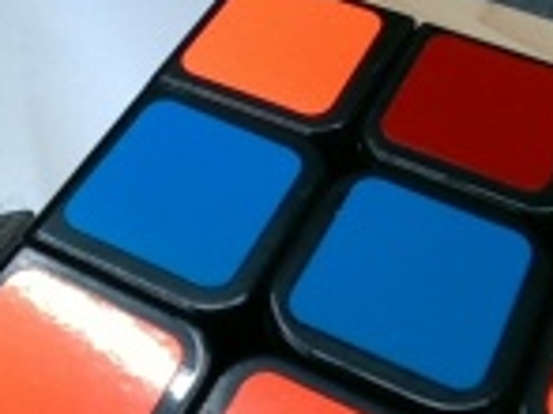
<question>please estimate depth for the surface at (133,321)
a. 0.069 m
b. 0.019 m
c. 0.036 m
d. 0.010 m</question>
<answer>a</answer>
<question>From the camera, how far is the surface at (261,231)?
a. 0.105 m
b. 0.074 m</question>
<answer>b</answer>
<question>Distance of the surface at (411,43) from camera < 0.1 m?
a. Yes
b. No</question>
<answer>a</answer>
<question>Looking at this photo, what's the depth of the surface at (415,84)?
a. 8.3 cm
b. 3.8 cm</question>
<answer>a</answer>
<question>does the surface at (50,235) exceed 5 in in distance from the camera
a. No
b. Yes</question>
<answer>a</answer>
